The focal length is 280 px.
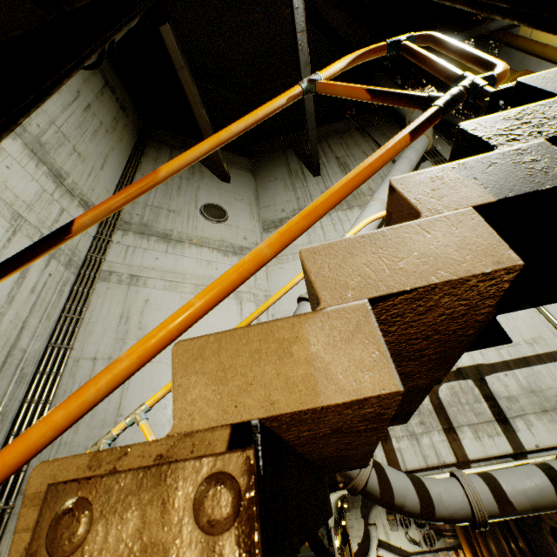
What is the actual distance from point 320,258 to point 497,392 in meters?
5.71

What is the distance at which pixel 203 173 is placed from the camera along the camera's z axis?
9289mm

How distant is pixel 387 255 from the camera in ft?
2.66

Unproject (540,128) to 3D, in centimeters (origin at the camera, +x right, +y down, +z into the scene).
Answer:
(96, -55, 102)

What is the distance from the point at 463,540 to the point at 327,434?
75.3 feet

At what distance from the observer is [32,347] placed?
4.17 metres

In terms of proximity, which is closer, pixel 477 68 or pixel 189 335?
pixel 477 68

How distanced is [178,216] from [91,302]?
3.27 meters

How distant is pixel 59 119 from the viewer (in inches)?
228

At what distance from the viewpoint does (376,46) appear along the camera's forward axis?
2158 mm

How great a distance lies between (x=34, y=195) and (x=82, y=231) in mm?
4697

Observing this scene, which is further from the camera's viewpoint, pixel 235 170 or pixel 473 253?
pixel 235 170

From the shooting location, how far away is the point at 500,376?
4914mm

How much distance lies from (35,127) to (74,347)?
4.13m

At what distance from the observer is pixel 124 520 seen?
52 centimetres

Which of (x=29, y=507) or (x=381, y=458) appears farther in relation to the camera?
(x=381, y=458)

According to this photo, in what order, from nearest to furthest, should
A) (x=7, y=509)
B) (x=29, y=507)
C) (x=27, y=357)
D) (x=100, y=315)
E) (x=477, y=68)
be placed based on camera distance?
(x=29, y=507), (x=477, y=68), (x=7, y=509), (x=27, y=357), (x=100, y=315)

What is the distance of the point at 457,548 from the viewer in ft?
52.0

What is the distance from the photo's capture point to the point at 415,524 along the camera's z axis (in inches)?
652

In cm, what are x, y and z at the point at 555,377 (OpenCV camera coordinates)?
(472, 168, 474)

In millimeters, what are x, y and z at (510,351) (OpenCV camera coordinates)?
(4271, 1338, 5129)

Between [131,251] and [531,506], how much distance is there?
782 cm

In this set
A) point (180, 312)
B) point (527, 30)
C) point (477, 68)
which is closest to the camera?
point (180, 312)
